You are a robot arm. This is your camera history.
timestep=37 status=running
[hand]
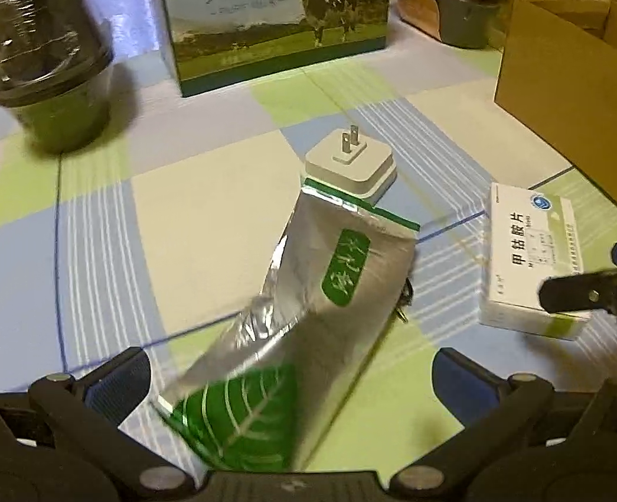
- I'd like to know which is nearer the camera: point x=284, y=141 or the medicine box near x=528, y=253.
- The medicine box near x=528, y=253
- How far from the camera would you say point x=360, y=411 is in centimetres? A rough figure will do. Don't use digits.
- Twenty-three centimetres
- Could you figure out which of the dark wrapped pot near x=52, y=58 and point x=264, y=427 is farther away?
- The dark wrapped pot near x=52, y=58
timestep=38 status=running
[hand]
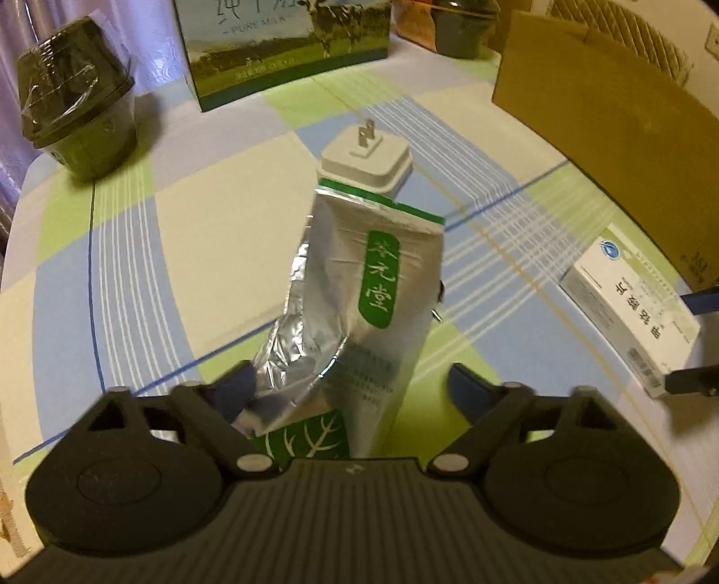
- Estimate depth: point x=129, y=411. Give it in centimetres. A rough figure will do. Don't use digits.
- Seven centimetres
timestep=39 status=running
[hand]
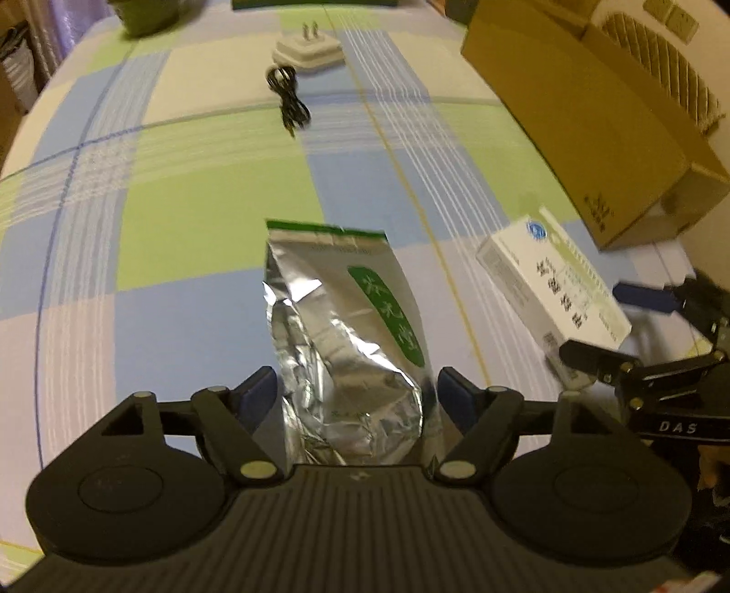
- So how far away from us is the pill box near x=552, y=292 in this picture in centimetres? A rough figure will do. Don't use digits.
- Nineteen centimetres
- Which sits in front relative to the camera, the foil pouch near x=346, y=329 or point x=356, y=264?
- The foil pouch near x=346, y=329
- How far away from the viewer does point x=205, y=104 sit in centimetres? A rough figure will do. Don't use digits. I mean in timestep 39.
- Twenty-six centimetres
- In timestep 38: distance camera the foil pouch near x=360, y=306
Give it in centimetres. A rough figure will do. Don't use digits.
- Fourteen centimetres
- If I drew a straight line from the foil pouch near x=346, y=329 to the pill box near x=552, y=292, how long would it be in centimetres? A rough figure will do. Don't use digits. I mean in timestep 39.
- Fifteen centimetres
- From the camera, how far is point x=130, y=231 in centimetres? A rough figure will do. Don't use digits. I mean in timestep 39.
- Twenty centimetres
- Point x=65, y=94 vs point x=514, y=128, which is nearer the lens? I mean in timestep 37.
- Point x=65, y=94
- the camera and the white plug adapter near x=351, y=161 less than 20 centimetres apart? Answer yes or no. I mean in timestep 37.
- No
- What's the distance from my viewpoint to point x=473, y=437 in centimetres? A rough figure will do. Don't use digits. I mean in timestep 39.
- Seven centimetres
